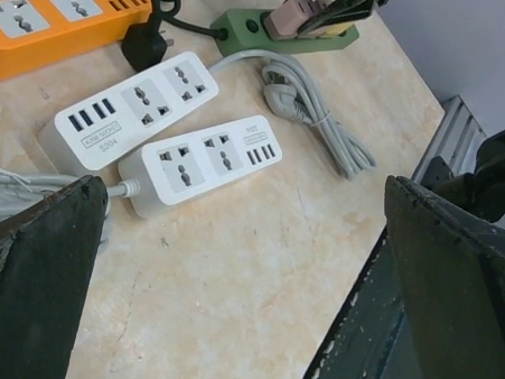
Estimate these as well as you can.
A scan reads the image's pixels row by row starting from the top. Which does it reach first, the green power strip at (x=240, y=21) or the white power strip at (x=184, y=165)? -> the green power strip
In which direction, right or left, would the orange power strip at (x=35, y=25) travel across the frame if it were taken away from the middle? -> left
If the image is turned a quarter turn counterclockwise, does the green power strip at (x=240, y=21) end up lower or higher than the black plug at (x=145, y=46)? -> higher
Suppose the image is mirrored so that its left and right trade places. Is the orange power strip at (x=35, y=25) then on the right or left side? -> right
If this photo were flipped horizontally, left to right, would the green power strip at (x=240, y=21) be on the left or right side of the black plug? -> left
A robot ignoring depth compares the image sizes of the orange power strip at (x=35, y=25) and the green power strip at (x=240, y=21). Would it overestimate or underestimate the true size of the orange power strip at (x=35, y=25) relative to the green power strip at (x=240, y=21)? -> overestimate
